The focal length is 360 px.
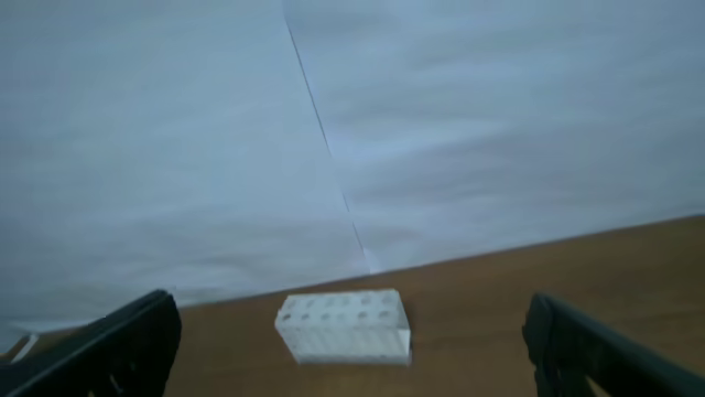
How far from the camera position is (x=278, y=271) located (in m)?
0.693

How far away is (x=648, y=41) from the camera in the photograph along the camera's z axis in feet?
1.475

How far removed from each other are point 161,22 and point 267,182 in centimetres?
26.4

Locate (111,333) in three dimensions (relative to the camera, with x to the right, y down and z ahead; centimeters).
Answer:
(-5.1, 2.8, 7.6)

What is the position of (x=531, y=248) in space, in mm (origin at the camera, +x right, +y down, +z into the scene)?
(308, 79, 613)

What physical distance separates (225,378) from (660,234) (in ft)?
2.360

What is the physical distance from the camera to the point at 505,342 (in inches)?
19.00

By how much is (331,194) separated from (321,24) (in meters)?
0.255

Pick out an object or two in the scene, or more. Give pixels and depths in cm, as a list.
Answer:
- white backdrop [442,131]: 53.0 cm

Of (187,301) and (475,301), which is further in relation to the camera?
(187,301)

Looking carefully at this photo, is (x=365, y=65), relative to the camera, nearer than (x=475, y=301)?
Yes

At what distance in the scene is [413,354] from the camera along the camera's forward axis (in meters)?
0.507

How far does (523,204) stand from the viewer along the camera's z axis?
22.86 inches

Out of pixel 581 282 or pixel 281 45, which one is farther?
pixel 581 282

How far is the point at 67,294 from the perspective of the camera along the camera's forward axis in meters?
0.764

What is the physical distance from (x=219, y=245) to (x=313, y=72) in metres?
0.365

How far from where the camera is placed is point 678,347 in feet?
1.360

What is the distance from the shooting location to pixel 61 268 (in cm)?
72.3
